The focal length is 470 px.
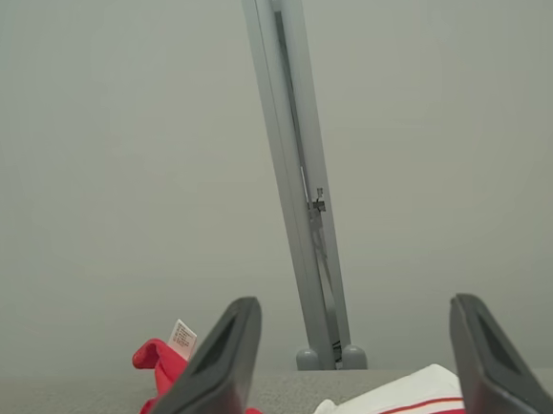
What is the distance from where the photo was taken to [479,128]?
0.581 metres

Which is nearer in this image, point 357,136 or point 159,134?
point 357,136

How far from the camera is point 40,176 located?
82.9cm

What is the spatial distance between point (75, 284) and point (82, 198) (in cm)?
16.0

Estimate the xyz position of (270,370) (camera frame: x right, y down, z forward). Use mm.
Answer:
(-10, 272, 781)

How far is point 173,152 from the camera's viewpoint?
0.737m

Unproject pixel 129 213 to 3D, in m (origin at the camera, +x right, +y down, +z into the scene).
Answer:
(-0.230, 0.012, 0.790)

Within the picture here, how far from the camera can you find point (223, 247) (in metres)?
0.751

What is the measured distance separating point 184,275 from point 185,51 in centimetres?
34.1

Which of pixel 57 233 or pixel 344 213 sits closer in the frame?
pixel 344 213

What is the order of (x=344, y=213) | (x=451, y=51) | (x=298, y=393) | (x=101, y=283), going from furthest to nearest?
(x=101, y=283)
(x=344, y=213)
(x=451, y=51)
(x=298, y=393)

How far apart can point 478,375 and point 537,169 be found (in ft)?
1.891

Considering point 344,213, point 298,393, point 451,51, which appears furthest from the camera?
point 344,213

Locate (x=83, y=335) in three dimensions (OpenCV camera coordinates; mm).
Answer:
(-342, 232, 893)

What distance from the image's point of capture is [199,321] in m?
0.799

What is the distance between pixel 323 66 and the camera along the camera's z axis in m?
0.635

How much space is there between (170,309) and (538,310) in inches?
22.60

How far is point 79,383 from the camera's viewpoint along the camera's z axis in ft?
1.757

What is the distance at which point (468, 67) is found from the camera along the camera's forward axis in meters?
0.568

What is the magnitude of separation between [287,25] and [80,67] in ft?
1.051

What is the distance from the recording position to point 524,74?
547mm

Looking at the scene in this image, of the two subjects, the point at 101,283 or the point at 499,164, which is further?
the point at 101,283

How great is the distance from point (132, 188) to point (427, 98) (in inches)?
18.30
